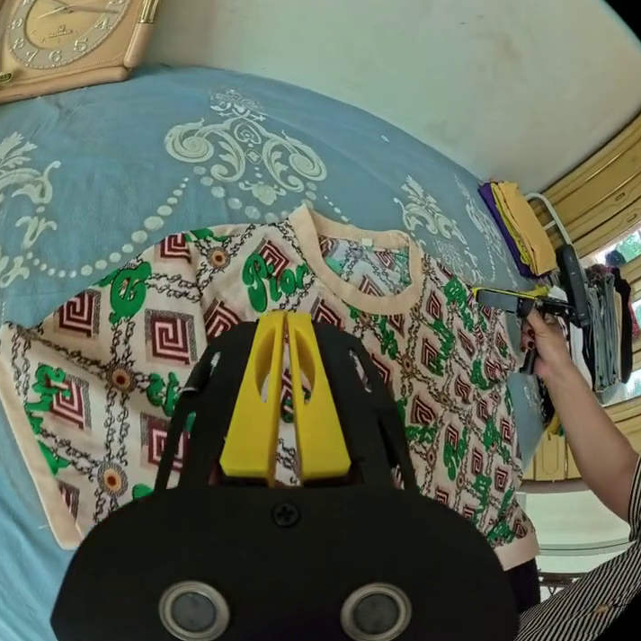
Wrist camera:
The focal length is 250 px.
Input: Report the depth value at the spot at 361,285.
Output: 32 cm
Input: From the camera's viewpoint, is the spot at 155,253 closer in than the spot at 461,497?
Output: Yes
Input: Roughly how much farther back than the spot at 72,344 is the spot at 126,203?
Output: 6 cm
Input: What's the z-distance of the spot at 200,316 from the camera?
Output: 21 cm
Input: How far away does the spot at 105,149 sit from the point where this was shot?
Output: 20 cm
Input: Find the distance between the spot at 361,285 and the spot at 200,316.
Output: 20 cm
Input: how far between the spot at 126,203 and the spot at 461,497
Output: 59 cm
